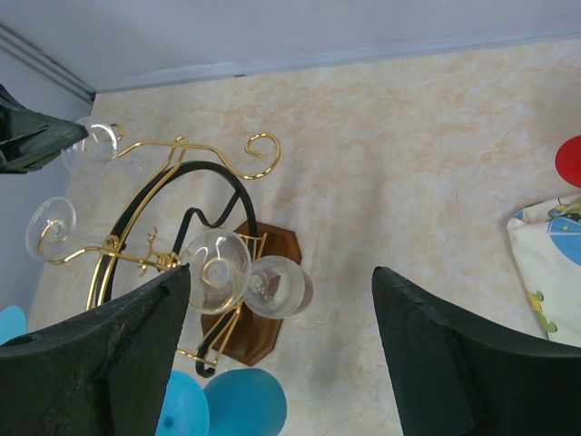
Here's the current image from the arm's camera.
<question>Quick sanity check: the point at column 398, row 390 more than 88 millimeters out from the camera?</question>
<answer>Yes.</answer>
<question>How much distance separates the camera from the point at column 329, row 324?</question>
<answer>514 millimeters.</answer>
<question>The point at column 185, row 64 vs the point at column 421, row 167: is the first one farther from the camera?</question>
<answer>Yes.</answer>
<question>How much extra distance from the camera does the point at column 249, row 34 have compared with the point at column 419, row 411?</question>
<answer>536 millimeters.</answer>
